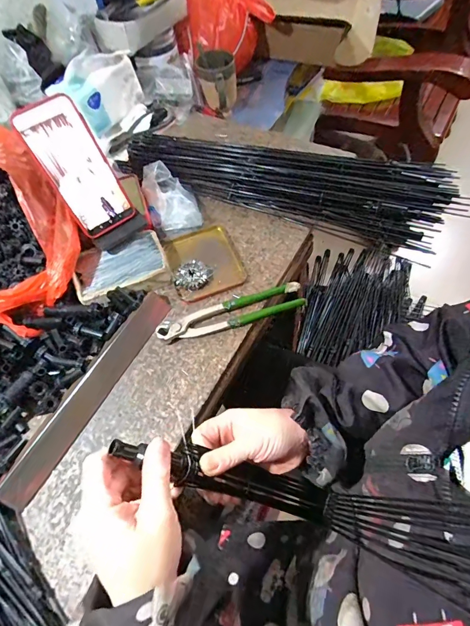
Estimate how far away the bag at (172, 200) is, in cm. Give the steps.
Edges: (157, 161), (183, 234)
Actual span across the view ≈ 12.4 cm
Apparent span = √((183 − 157)² + (234 − 161)²) = 77 px
Focal length ≈ 350 px
Depth = focal length × actual span / apparent span = 350 × 12.4 / 77 = 56.4 cm
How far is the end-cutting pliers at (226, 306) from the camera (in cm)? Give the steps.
Edges: (157, 336), (300, 287)
Actual span across the view ≈ 20.3 cm
Apparent span = √((300 − 157)² + (336 − 287)²) = 151 px
Depth = focal length × actual span / apparent span = 350 × 20.3 / 151 = 47.1 cm
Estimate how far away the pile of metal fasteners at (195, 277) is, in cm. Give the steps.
Edges: (173, 275), (212, 275)
Actual span across the view ≈ 5.8 cm
Apparent span = 212 − 173 = 39 px
Depth = focal length × actual span / apparent span = 350 × 5.8 / 39 = 52.1 cm
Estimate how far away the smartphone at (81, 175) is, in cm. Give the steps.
Edges: (36, 103), (118, 228)
Actual span across the view ≈ 19.4 cm
Apparent span = √((118 − 36)² + (228 − 103)²) = 149 px
Depth = focal length × actual span / apparent span = 350 × 19.4 / 149 = 45.6 cm
